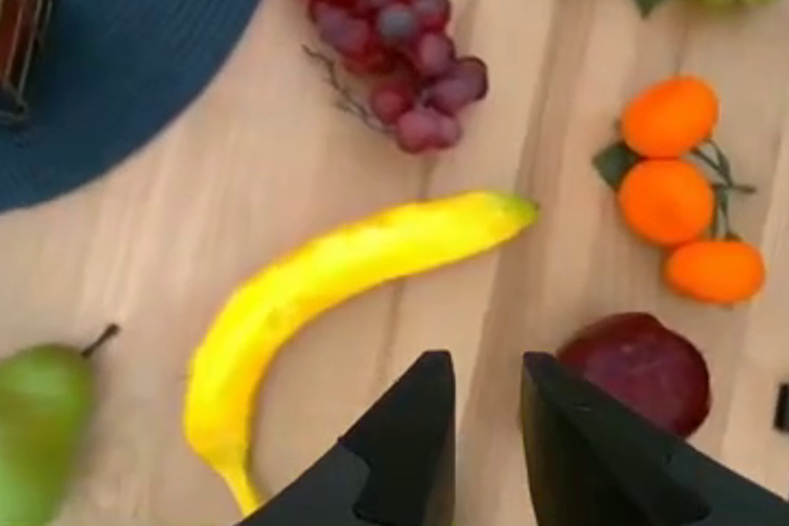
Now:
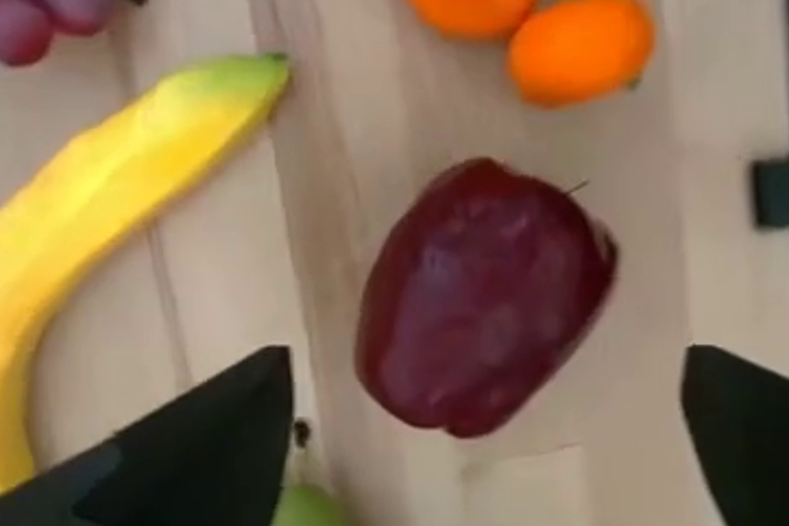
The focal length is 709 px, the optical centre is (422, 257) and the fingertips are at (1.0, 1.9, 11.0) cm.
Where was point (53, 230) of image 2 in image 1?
[350, 263]
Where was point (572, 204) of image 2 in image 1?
[703, 362]
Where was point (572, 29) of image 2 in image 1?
[715, 261]
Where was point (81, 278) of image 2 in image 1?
[336, 299]
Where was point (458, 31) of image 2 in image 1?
[646, 235]
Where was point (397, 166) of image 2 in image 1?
[571, 300]
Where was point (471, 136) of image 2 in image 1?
[622, 299]
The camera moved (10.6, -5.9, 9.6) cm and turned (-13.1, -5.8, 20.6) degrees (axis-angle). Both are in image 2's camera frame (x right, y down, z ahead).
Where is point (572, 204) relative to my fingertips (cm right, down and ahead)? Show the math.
Match in image 1: (703, 362)
Lens distortion: small
Corrected for the turn = (703, 362) rotated by (13.1, 5.8, -20.6) degrees = (782, 78)
Shift in x = 782 - 572 = 210 px
Pixels from centre = 782 - 422 = 360 px
Depth = (focal length · move right - pixels from centre · move ahead) / shift = (709 · 10.6 - 360 · 9.6) / 210 = (7515.4 - 3456) / 210 = 4059.4 / 210 = 19.3 cm
Right of the camera = (x - centre x) · depth / focal length = (572 - 422) · 19.3 / 709 = 4.1 cm
Down from the camera = (y - centre y) · depth / focal length = (204 - 257) · 19.3 / 709 = -1.4 cm
From the fingertips = (right, down, depth) - fingertips = (4.1, -1.4, 19.3) - (1.0, 1.9, 11.0) = (3.1, -3.3, 8.3) cm
Between the fingers? no
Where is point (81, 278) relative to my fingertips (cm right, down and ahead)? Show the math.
Match in image 1: (336, 299)
Lens distortion: small
Corrected for the turn = (336, 299) rotated by (13.1, 5.8, -20.6) degrees = (398, 154)
Shift in x = 398 - 81 = 317 px
Pixels from centre = 398 - 422 = -24 px
Depth = (focal length · move right - pixels from centre · move ahead) / shift = (709 · 10.6 - (-24) · 9.6) / 317 = (7515.4 - (-230.4)) / 317 = 7745.8 / 317 = 24.4 cm
Right of the camera = (x - centre x) · depth / focal length = (81 - 422) · 24.4 / 709 = -11.7 cm
Down from the camera = (y - centre y) · depth / focal length = (278 - 257) · 24.4 / 709 = 0.7 cm
From the fingertips = (right, down, depth) - fingertips = (-11.7, 0.7, 24.4) - (1.0, 1.9, 11.0) = (-12.7, -1.2, 13.4) cm
Between the fingers? no
